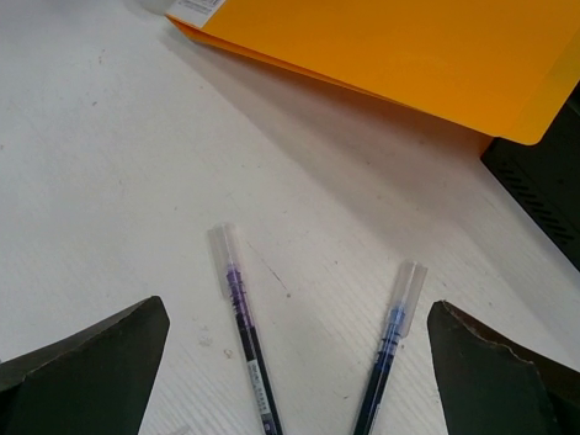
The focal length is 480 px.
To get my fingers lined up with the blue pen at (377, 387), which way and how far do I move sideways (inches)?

right 1.6in

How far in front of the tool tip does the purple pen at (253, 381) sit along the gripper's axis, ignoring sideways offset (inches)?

1.4in

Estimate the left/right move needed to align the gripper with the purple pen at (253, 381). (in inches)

left 1.2in

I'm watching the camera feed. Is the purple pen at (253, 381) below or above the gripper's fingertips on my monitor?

below

